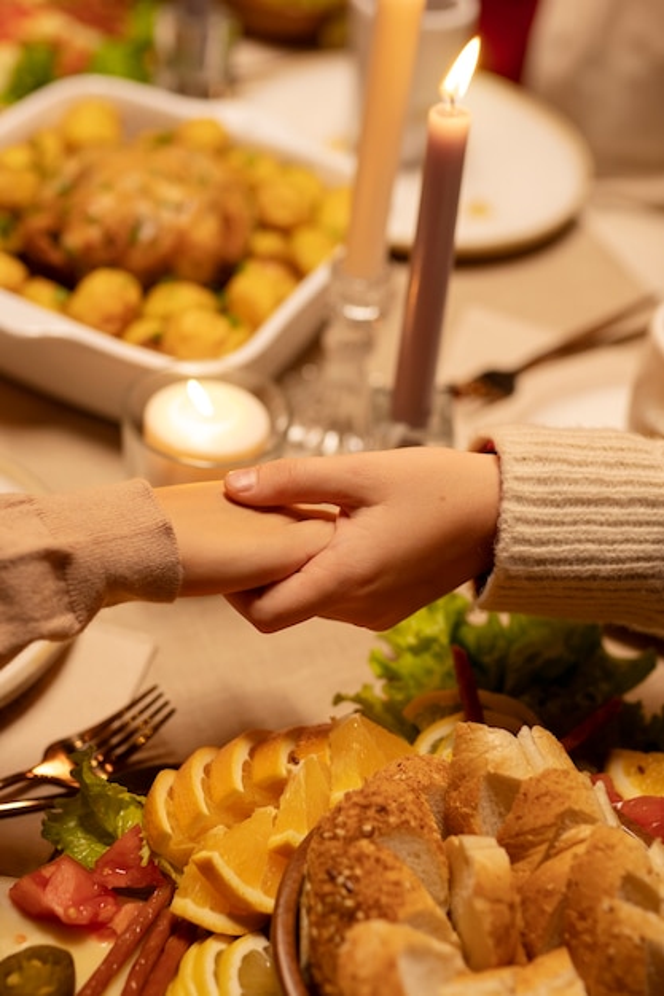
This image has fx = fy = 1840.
Measured from the camera, the lit candle near 433,245 is 83.9 cm away.
In this image, the depth of the white plate near 497,153 is roughly 120.1 cm.
When the glass candle holder near 201,425 and the metal fork near 558,352 are compared by camera distance, the farther is the metal fork.
The z-distance from the camera to the spot at pixel 355,754 is 71.8 cm.
